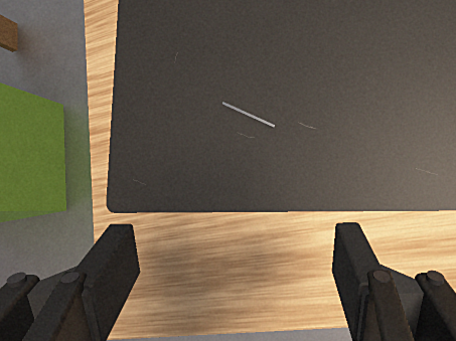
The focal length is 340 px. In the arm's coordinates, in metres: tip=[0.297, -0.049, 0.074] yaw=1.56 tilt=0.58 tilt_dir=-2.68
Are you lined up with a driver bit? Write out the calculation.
Driver bit: pixel (249, 115)
Going straight down, the gripper lands at: (304, 227)
Offset right in the image ≈ -0.047 m
Offset up in the image ≈ 0.098 m
Image right, in the arm's axes = (cos(yaw), sin(yaw)) = (cos(1.56), sin(1.56)) = (0.011, 1.000)
Image up, in the arm's axes = (-sin(yaw), cos(yaw)) = (-1.000, 0.011)
Move = offset right × image right + offset up × image up = -0.047 × (0.011, 1.000) + 0.098 × (-1.000, 0.011) = (-0.099, -0.046) m
New position = tip + move = (0.297, -0.049) + (-0.099, -0.046) = (0.198, -0.095) m
Length of the move = √((-0.099)² + (-0.046)²) = 0.109 m
Lined up (within 0.02 m)? 0.109 ≥ 0.02, so no
